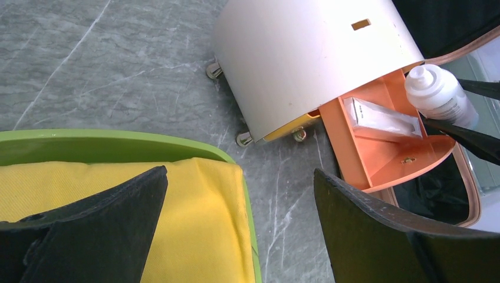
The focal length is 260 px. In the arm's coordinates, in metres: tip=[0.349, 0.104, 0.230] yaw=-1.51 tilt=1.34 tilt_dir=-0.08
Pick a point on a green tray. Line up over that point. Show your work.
Green tray: at (32, 145)
Going straight down, the gripper lands at: (172, 205)
Error right in the picture ~ -0.125 m
Error up in the picture ~ 0.036 m
Picture right, in the arm's axes = (cos(yaw), sin(yaw)) = (cos(-1.51), sin(-1.51)) = (0.061, -0.998)
Picture up, in the arm's axes = (-sin(yaw), cos(yaw)) = (0.998, 0.061)
Move = error right * picture right + error up * picture up = -0.125 * (0.061, -0.998) + 0.036 * (0.998, 0.061) = (0.028, 0.127) m
New position = tip + move = (0.349, 0.104) + (0.028, 0.127) = (0.377, 0.231) m
Length of the move = sqrt(0.028**2 + 0.127**2) = 0.130 m
Lined up already (within 0.02 m)? 0.130 >= 0.02, so no
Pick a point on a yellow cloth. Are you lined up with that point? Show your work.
Yellow cloth: at (200, 252)
Going straight down, the gripper lands at: (172, 205)
Error right in the picture ~ 0.034 m
Error up in the picture ~ -0.043 m
Picture right, in the arm's axes = (cos(yaw), sin(yaw)) = (cos(-1.51), sin(-1.51)) = (0.061, -0.998)
Picture up, in the arm's axes = (-sin(yaw), cos(yaw)) = (0.998, 0.061)
Move = error right * picture right + error up * picture up = 0.034 * (0.061, -0.998) + (-0.043) * (0.998, 0.061) = (-0.041, -0.037) m
New position = tip + move = (0.349, 0.104) + (-0.041, -0.037) = (0.308, 0.067) m
Length of the move = sqrt((-0.041)**2 + (-0.037)**2) = 0.055 m
Lined up (within 0.02 m)? 0.055 >= 0.02, so no
